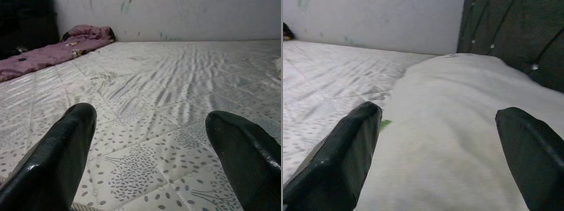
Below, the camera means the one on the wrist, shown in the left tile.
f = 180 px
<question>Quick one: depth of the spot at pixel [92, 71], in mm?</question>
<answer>The spot at pixel [92, 71] sits about 796 mm away.</answer>
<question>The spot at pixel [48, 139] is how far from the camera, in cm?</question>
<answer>About 6.5 cm.</answer>
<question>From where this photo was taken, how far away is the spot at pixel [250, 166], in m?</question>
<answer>Approximately 0.067 m.</answer>
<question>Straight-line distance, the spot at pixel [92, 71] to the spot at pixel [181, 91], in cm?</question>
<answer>I'd say 43.3 cm.</answer>
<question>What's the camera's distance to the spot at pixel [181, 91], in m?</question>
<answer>0.548 m or so.</answer>
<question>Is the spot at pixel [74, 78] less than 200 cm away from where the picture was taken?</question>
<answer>Yes.</answer>
